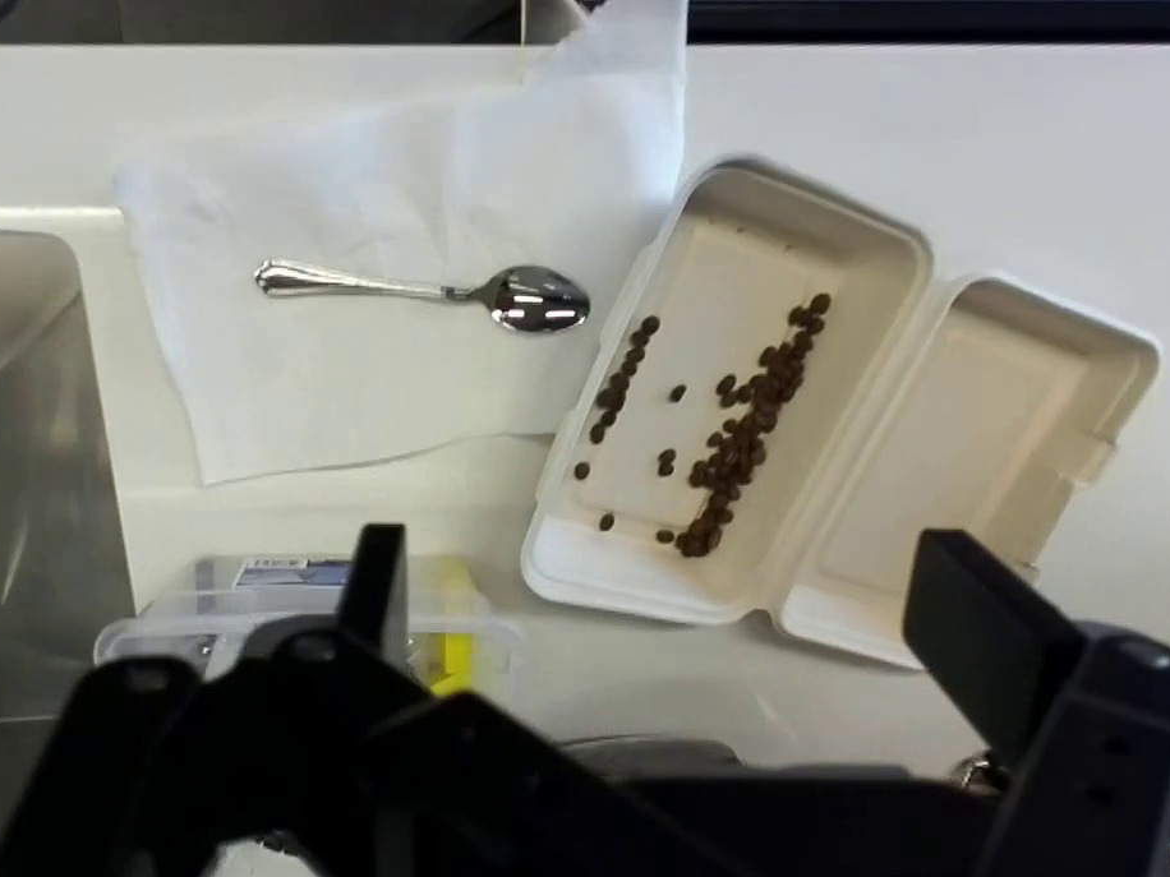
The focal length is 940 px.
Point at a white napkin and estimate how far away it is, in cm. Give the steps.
Location: (440, 189)
Opposite edges: (401, 105), (501, 432)
Span in the image = √((501 − 401)² + (432 − 105)²) = 342 px
Physical span ≈ 17.7 cm
Depth = focal length × physical span / span in the image = 940 × 17.7 / 342 = 48.6 cm
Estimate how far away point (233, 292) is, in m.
0.481
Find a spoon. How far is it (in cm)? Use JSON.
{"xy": [537, 301], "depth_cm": 48.4}
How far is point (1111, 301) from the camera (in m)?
0.520
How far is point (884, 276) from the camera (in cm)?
48.6
